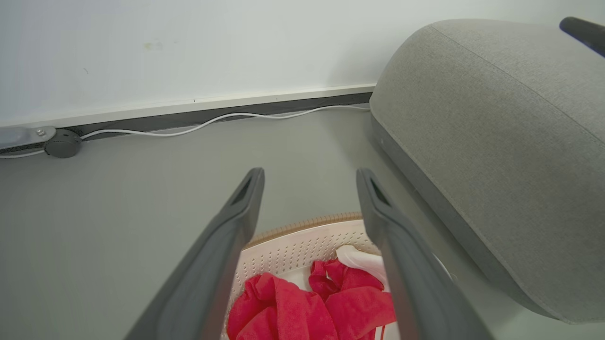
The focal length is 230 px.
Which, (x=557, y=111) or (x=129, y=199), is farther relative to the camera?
(x=129, y=199)

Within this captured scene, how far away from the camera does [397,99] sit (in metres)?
0.486

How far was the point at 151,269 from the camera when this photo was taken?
0.353 meters

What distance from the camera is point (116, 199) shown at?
40.4cm

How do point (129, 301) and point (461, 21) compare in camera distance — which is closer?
point (129, 301)

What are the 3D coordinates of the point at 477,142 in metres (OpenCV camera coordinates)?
(0.281, -0.034, 0.367)

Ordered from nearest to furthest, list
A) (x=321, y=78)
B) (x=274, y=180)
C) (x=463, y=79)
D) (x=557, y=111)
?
(x=557, y=111) → (x=463, y=79) → (x=274, y=180) → (x=321, y=78)

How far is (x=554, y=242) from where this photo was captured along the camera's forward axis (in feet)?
0.980

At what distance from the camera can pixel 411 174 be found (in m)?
0.519

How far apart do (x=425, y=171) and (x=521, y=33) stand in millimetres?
298

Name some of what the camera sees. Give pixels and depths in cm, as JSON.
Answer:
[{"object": "rounded grey fabric seat", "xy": [496, 141], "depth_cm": 34.5}]

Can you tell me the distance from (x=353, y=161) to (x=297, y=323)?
0.411 metres

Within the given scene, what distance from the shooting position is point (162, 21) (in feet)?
1.312

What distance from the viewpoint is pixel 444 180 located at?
432mm

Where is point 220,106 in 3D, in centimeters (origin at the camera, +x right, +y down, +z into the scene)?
(-20.7, -14.4, 58.3)

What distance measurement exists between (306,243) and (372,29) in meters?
0.526

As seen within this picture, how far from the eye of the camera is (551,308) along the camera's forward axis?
317 mm

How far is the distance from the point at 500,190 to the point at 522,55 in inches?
8.47
